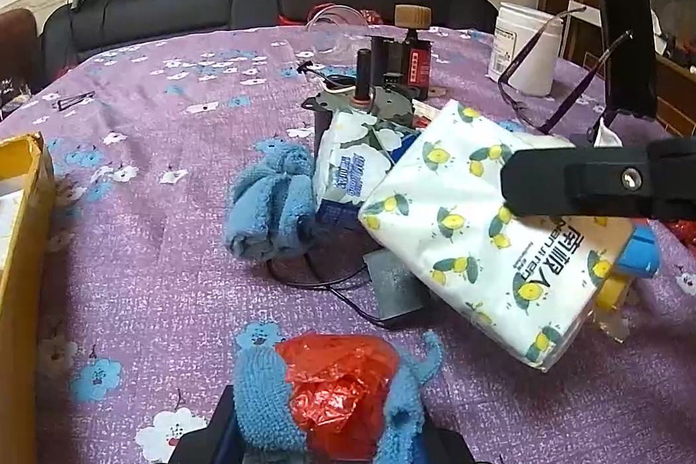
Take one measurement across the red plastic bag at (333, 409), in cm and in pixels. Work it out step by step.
True size ≈ 3.2 cm
Edges: (331, 458), (337, 335)
Size in pixels = √((337 − 331)² + (458 − 335)²) = 123 px
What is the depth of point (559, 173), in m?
0.091
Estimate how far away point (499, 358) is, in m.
0.156
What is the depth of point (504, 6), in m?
0.360
